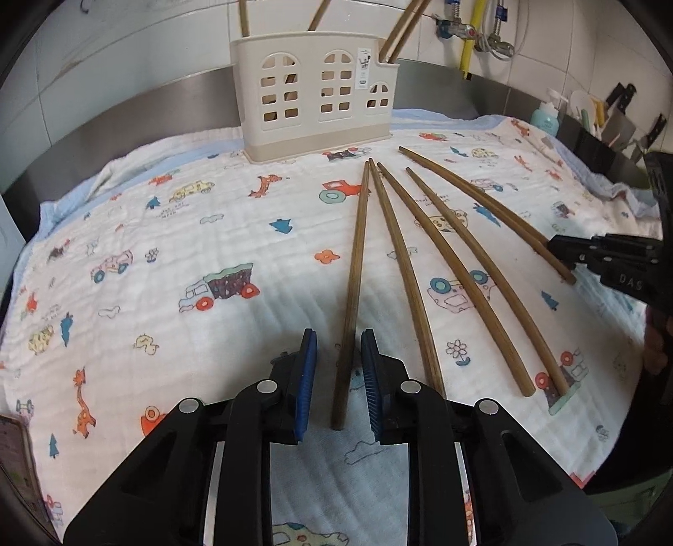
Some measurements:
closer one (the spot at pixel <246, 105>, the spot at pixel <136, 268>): The spot at pixel <136, 268>.
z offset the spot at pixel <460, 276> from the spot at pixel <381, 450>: 2.5 inches.
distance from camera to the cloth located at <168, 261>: 6.4 inches.
